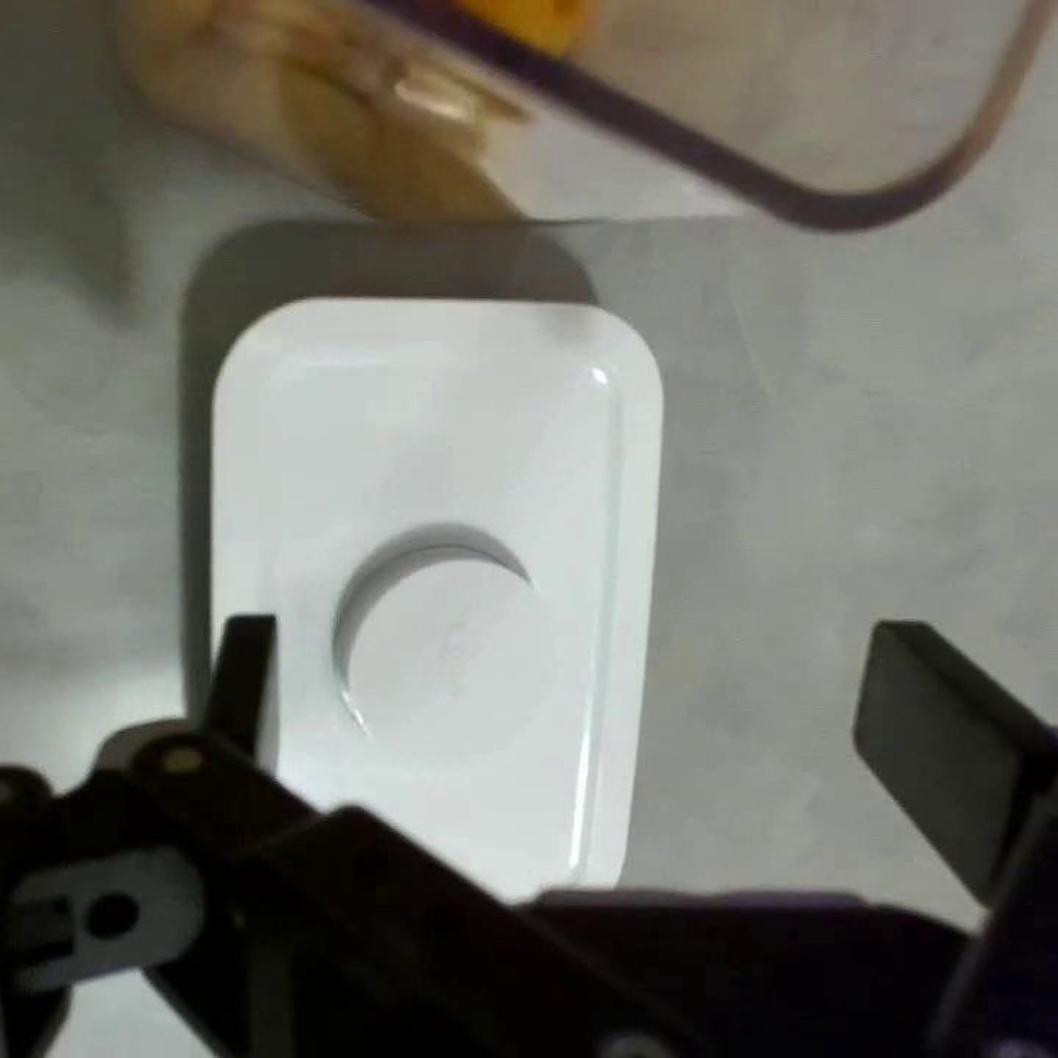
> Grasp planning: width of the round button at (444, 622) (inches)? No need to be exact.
2in
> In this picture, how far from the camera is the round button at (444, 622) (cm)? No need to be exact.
25cm
